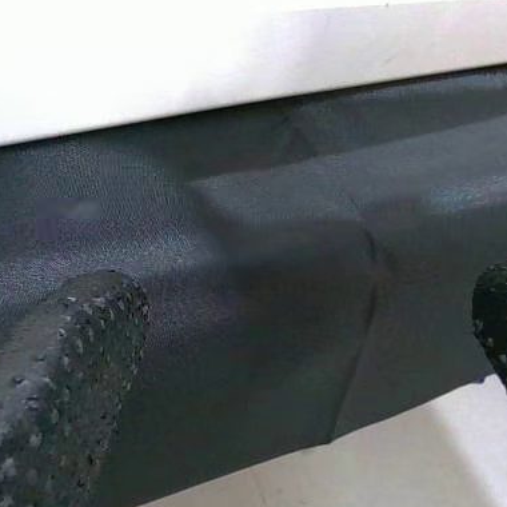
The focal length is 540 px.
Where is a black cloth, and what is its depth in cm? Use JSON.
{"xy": [307, 239], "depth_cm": 15.7}
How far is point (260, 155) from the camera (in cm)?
17.3
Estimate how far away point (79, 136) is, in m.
0.162
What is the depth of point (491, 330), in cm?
9.3
